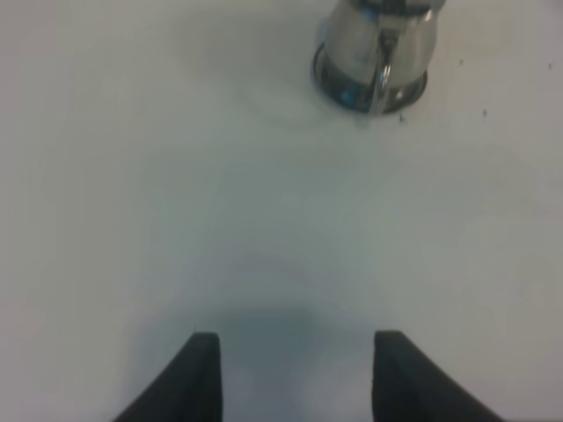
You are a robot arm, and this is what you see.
Give the depth of the spot at pixel (83, 257) relative to the camera. Tell me briefly.
Answer: The depth is 36.0 cm.
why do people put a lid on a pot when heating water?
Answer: It keeps the heat in so the water boils faster.
Does the gap between the lens and the spot at pixel (182, 94) exceed 70 cm? (yes/no)
Answer: No.
Give the depth of the spot at pixel (344, 61) relative to the camera. Tell me briefly.
Answer: 39.3 cm, roughly.
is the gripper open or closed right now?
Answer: open
Range to the spot seen at (376, 49)? Tell me briefly.
Answer: The spot seen at (376, 49) sits about 36.7 cm away.
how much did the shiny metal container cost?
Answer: can't tell from a photo
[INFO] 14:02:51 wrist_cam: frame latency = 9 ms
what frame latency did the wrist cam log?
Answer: 9 ms
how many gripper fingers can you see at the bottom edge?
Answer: There are two gripper fingers in view.
